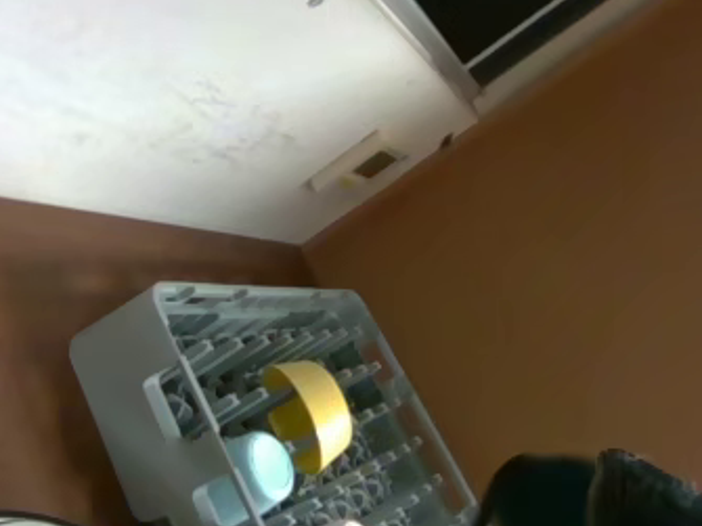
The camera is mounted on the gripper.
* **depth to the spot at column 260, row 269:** 100.8 centimetres.
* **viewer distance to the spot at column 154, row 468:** 52.9 centimetres.
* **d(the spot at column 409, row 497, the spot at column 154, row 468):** 41.8 centimetres.
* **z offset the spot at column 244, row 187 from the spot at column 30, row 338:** 32.5 centimetres.
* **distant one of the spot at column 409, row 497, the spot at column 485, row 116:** The spot at column 485, row 116.
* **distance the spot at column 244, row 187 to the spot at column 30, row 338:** 38.5 centimetres.
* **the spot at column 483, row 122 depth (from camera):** 111.0 centimetres.
